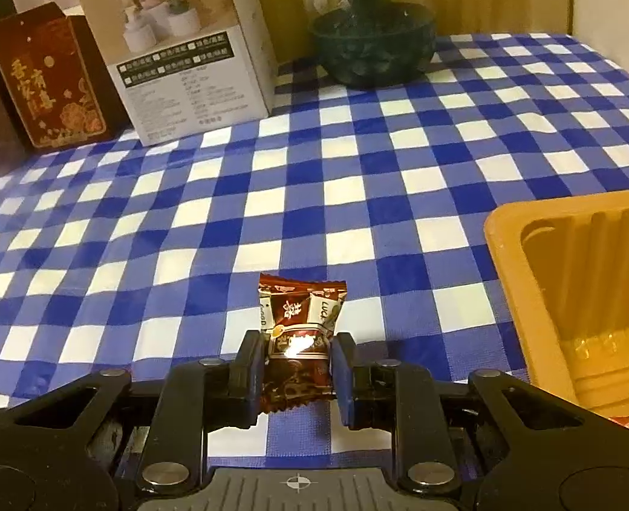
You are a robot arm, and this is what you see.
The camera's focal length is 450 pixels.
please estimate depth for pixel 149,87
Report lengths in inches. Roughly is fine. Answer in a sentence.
Pixel 149,87 lies at roughly 15 inches from the camera.

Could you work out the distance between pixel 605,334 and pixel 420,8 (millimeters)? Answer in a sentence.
Pixel 420,8 lies at a distance from pixel 605,334 of about 328 millimeters.

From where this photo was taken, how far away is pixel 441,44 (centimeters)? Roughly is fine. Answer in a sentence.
In this image, the depth of pixel 441,44 is roughly 47 centimeters.

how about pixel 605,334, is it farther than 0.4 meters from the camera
no

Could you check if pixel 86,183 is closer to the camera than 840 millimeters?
yes

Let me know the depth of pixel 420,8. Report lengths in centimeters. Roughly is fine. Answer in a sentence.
Pixel 420,8 sits 37 centimeters from the camera.

